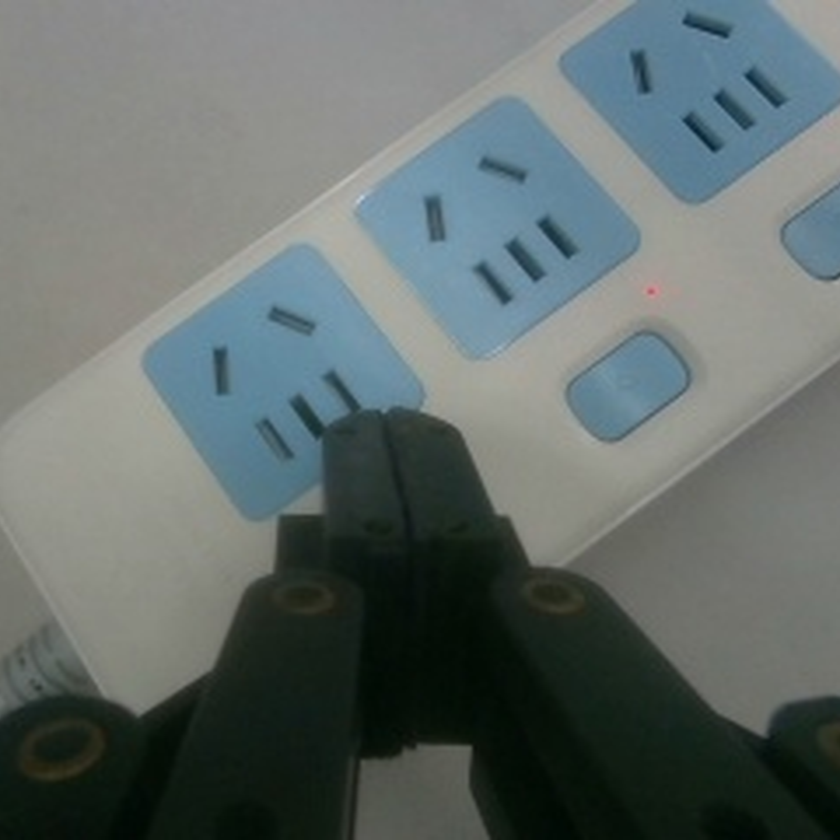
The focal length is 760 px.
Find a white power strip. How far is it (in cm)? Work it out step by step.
Position in the image: (642, 236)
Edges: (384, 156), (631, 508)
Size in the image = √((631 - 384)² + (508 - 156)²) = 430 px
True size ≈ 6.8 cm
Depth = focal length × true size / size in the image = 760 × 6.8 / 430 = 12.0 cm
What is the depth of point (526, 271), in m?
0.119
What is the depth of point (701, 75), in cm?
12.2
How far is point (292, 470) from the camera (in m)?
0.116
